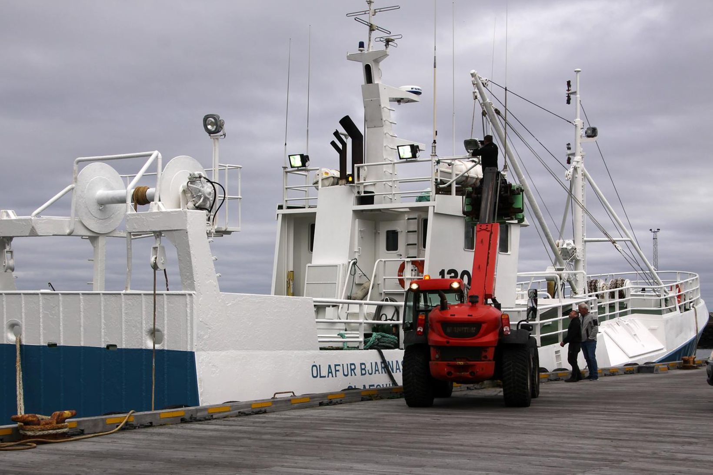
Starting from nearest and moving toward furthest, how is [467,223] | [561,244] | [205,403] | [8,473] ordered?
[8,473] → [205,403] → [467,223] → [561,244]

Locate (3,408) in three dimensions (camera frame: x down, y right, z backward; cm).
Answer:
(276, -568, -1348)

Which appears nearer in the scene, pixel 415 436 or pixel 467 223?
pixel 415 436

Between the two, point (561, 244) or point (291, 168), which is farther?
point (561, 244)

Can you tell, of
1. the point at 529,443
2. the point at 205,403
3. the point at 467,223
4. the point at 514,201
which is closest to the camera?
the point at 529,443

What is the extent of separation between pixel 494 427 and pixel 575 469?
2878mm

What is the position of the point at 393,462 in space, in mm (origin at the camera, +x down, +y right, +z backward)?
(1944, 318, -7238)

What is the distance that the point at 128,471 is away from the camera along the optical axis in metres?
6.89

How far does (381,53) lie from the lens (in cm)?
1850

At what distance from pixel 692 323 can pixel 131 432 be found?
22.7 meters

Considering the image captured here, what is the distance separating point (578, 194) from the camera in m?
26.5

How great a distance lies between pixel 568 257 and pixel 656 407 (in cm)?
1440

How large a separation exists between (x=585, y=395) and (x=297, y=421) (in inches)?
235

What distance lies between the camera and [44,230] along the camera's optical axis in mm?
13695

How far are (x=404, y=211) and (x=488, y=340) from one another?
578 cm

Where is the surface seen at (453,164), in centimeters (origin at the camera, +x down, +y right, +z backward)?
(-148, 198, -1706)

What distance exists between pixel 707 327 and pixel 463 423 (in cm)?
6479

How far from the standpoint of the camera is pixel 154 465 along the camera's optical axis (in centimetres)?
721

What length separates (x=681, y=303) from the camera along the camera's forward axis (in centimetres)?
2638

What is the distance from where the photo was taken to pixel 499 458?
739cm

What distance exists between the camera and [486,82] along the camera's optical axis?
2284 cm

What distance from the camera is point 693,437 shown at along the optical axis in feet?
28.9

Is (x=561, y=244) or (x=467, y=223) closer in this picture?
(x=467, y=223)
